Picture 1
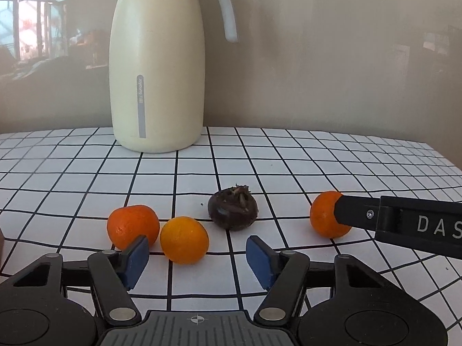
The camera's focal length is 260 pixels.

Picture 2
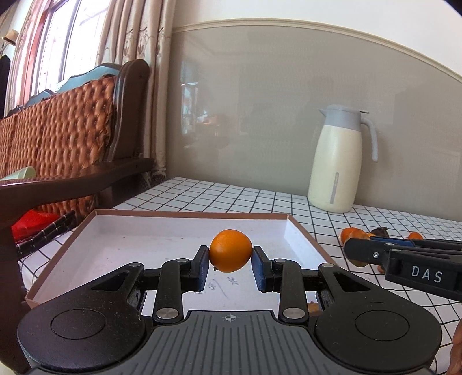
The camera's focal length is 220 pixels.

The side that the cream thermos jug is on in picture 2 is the right.
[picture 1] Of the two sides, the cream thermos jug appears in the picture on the left.
